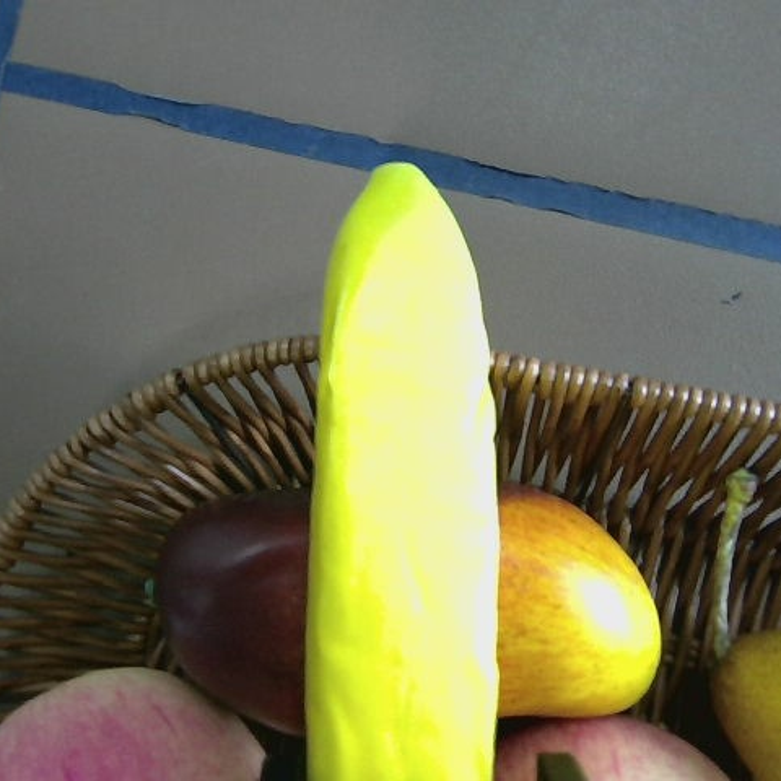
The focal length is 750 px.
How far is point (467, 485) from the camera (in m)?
0.14
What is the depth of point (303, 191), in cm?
23.3
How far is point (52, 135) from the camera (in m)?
0.25
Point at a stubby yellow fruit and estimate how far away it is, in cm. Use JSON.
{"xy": [580, 627], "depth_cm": 16.2}
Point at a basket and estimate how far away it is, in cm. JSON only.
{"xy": [51, 609], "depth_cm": 21.4}
